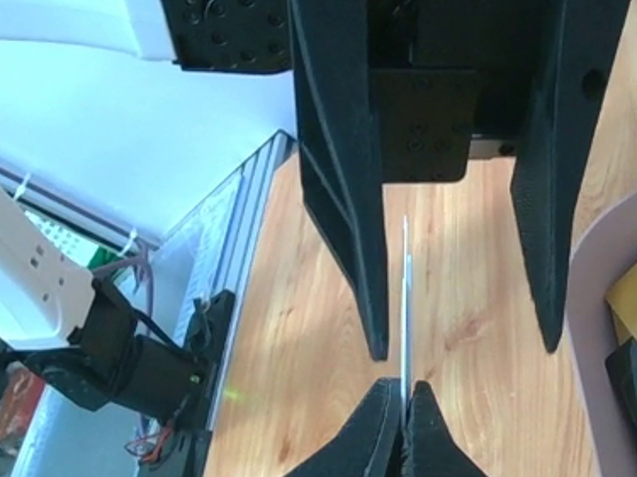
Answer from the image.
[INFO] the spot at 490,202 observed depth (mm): 443
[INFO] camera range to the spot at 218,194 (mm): 899
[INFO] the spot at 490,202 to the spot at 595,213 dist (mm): 90
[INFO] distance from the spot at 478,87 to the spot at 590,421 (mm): 123
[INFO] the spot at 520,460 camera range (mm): 322
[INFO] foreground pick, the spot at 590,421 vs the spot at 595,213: spot at 590,421
